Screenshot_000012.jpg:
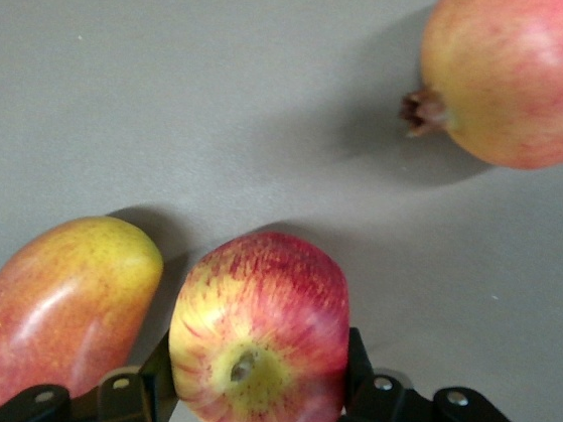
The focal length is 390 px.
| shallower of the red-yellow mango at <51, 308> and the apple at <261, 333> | The apple |
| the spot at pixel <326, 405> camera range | 12.8 centimetres |
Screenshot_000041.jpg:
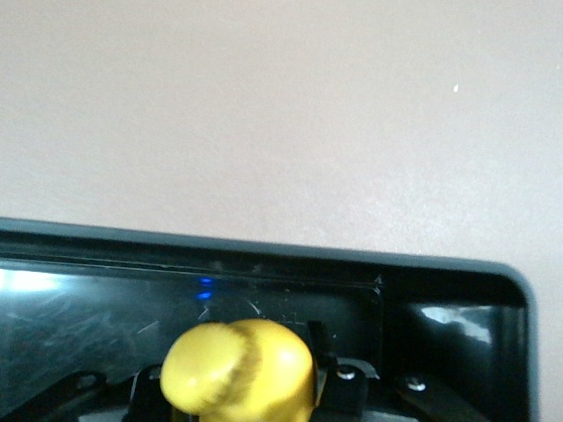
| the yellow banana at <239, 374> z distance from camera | 10.4 centimetres |
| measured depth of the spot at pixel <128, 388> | 11.4 centimetres |
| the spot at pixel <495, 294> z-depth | 13.2 centimetres |
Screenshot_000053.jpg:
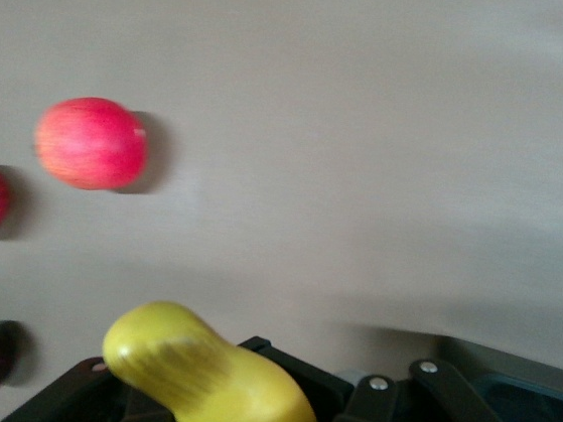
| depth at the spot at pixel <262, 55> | 33.5 centimetres |
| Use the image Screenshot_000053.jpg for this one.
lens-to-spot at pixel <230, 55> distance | 33.8 centimetres |
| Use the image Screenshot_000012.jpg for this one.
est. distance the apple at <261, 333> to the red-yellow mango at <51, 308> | 8.2 centimetres |
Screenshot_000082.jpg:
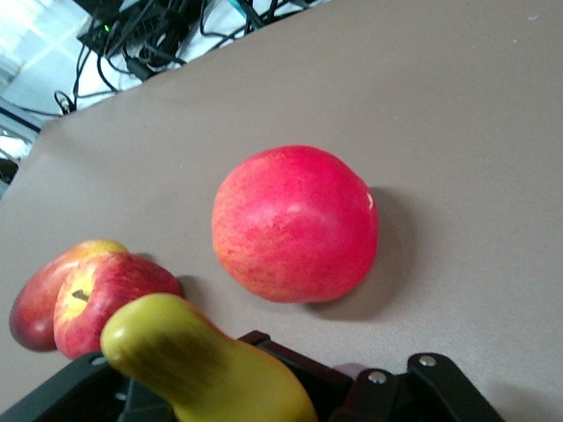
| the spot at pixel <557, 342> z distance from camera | 13.6 centimetres |
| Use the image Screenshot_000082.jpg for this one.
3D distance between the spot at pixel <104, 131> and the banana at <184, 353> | 48.3 centimetres |
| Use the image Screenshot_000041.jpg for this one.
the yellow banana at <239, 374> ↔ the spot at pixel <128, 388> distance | 3.6 centimetres |
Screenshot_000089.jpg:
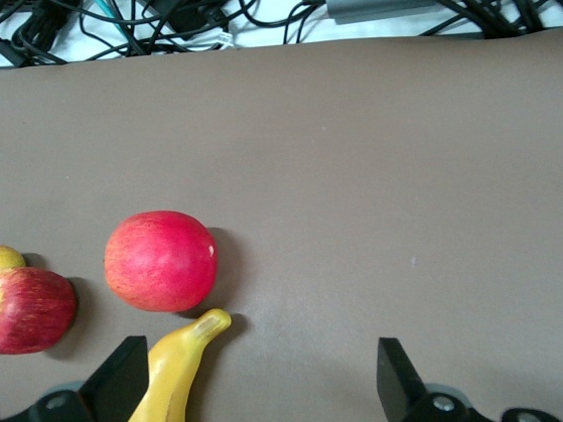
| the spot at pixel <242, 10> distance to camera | 39.3 centimetres |
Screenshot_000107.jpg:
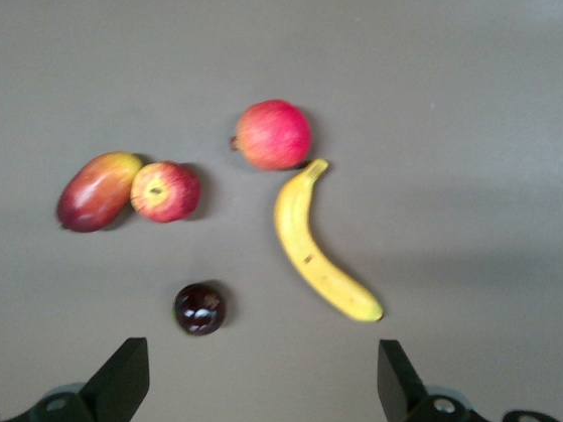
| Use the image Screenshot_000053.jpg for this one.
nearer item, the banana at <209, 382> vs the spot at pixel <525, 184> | The banana at <209, 382> |
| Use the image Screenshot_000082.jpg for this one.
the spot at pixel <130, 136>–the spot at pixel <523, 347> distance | 42.1 centimetres |
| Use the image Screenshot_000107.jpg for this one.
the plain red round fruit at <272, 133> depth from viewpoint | 38.8 centimetres |
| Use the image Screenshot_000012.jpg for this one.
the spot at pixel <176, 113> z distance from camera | 18.3 centimetres |
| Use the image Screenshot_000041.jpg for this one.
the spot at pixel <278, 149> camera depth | 22.2 centimetres |
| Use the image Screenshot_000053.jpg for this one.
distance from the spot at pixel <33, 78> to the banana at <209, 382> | 38.2 centimetres |
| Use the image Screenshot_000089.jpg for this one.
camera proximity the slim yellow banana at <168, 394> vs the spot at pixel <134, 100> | The slim yellow banana at <168, 394> |
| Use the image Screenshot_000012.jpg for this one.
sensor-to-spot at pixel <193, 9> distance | 17.7 centimetres |
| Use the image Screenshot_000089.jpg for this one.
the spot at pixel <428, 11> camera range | 32.9 centimetres |
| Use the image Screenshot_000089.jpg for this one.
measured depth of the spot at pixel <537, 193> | 24.6 centimetres |
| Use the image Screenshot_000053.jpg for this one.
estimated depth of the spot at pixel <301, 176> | 32.9 centimetres |
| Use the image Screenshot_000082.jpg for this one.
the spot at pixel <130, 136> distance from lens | 44.3 centimetres |
